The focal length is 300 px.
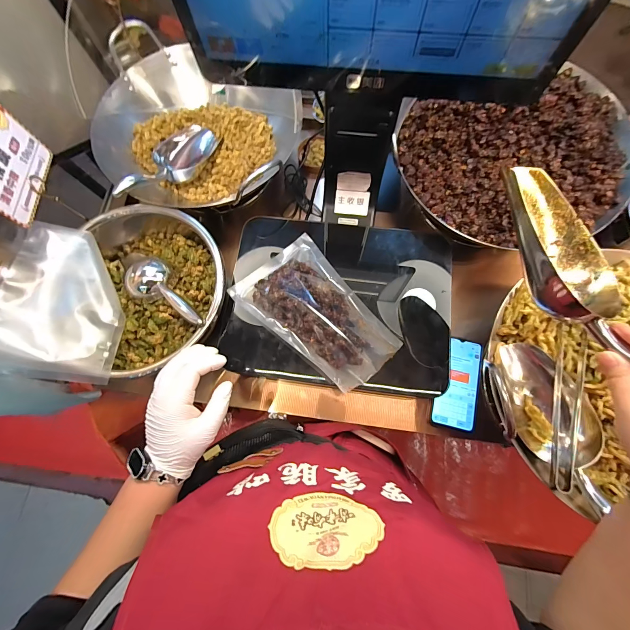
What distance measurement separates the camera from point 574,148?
0.477 metres

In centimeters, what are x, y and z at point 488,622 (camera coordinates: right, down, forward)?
(10.8, 19.2, 19.0)

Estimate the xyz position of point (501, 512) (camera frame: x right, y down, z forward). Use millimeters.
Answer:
(635, 676, 1042)

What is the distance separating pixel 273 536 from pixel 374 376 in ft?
0.898

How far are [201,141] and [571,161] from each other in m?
0.670

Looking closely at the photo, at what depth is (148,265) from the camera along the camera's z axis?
50.3 cm

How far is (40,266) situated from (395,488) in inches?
21.89

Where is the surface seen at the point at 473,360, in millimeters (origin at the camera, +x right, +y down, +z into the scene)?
(275, 80, 530)

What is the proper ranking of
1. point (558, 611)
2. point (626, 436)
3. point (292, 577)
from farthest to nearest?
point (558, 611)
point (626, 436)
point (292, 577)

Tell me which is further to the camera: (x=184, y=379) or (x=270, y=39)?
(x=270, y=39)

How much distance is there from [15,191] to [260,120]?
1.330 feet

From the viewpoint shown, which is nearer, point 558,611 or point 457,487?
point 558,611

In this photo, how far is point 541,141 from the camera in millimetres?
495

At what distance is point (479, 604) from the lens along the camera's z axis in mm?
200

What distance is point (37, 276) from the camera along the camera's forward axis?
440mm

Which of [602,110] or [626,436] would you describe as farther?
[602,110]

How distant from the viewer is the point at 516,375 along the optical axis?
46.1 cm

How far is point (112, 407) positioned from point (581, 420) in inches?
32.54

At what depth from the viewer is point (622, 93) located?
4.204ft

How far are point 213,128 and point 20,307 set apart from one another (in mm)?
456

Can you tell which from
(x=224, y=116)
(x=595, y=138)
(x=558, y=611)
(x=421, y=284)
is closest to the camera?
(x=558, y=611)

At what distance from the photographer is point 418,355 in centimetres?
47.3

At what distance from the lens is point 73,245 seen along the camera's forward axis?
47.4 centimetres
